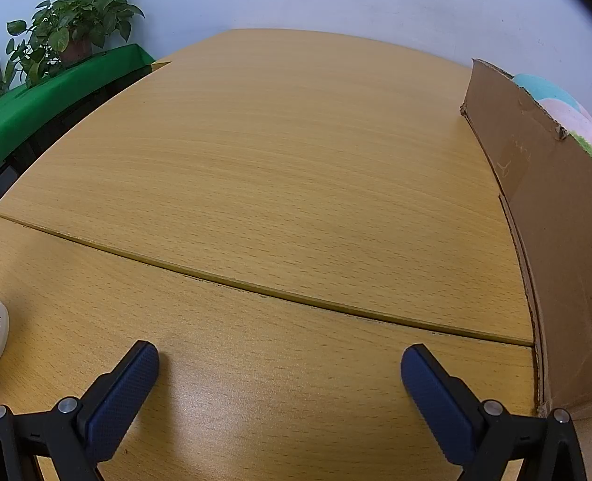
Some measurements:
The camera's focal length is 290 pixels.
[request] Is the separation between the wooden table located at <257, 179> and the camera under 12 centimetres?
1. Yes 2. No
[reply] 2. No
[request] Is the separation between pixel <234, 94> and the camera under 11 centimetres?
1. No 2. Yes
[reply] 1. No
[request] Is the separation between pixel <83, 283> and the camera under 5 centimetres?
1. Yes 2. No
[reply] 2. No
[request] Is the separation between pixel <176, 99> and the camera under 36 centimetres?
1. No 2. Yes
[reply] 2. Yes
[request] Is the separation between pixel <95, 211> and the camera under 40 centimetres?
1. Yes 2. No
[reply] 1. Yes
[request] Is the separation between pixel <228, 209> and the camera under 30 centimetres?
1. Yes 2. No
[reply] 1. Yes
